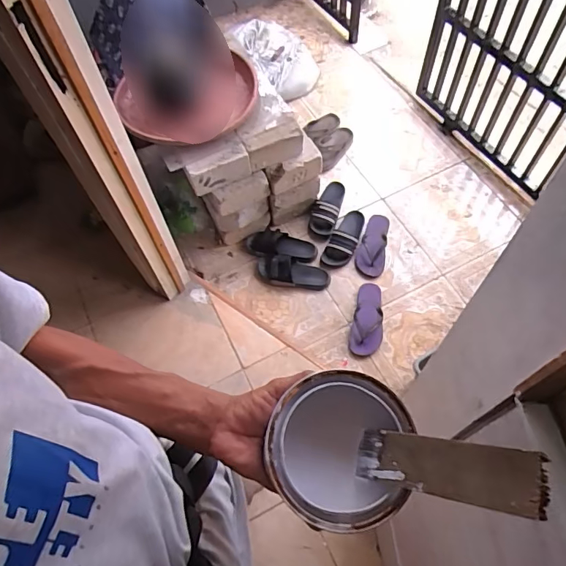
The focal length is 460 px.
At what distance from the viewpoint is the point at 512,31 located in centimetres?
149.7

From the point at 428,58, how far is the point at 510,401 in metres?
1.861

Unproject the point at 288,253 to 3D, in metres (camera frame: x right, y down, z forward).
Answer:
(0.020, -0.110, 1.718)

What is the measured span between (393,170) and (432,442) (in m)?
1.739

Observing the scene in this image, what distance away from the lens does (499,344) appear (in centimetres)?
42.3

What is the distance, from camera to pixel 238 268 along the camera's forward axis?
1733mm

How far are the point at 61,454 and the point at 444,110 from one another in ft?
6.634

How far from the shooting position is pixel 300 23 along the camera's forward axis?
7.888 ft

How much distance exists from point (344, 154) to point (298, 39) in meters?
0.789

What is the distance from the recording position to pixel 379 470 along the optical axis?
0.314 meters

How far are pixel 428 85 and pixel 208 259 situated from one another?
46.68 inches

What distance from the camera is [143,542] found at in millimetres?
323

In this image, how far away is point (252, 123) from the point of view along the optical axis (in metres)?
1.557

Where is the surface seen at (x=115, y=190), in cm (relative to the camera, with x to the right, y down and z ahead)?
(-40.5, -22.4, 112.2)

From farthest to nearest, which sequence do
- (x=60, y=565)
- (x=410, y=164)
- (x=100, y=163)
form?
(x=410, y=164) > (x=100, y=163) > (x=60, y=565)

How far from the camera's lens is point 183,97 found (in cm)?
180.2

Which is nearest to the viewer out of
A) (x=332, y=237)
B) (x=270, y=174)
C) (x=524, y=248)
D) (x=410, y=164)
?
(x=524, y=248)

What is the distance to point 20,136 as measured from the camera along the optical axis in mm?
1976

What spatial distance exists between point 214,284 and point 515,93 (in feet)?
4.946

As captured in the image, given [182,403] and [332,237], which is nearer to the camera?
[182,403]

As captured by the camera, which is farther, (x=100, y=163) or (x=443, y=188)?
(x=443, y=188)

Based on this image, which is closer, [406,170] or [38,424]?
[38,424]

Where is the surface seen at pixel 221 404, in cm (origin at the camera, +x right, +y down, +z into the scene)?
(-5.8, 11.4, 43.4)
